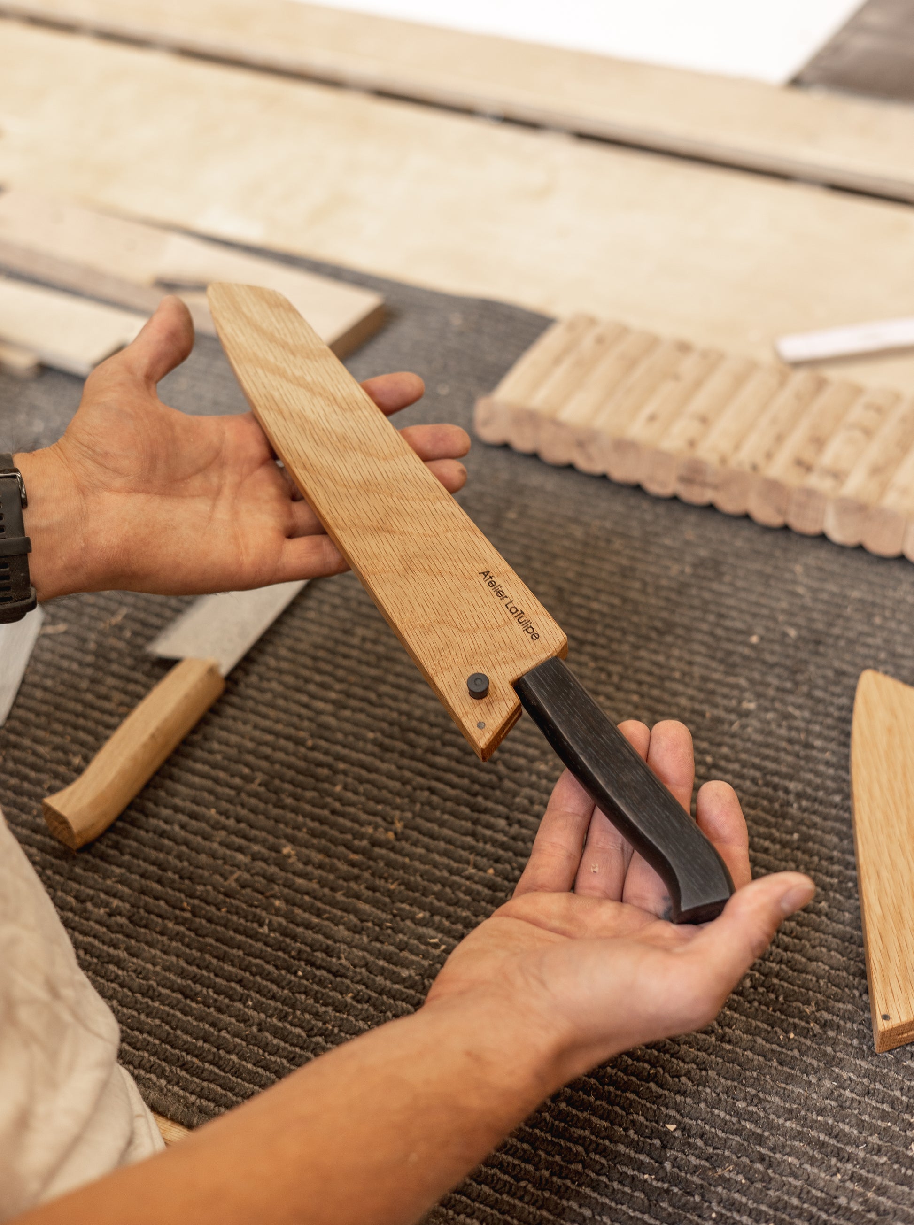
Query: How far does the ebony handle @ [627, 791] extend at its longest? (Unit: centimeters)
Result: 12.2
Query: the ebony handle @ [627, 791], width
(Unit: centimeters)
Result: 2.4
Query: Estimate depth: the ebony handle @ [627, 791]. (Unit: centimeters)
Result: 59.9
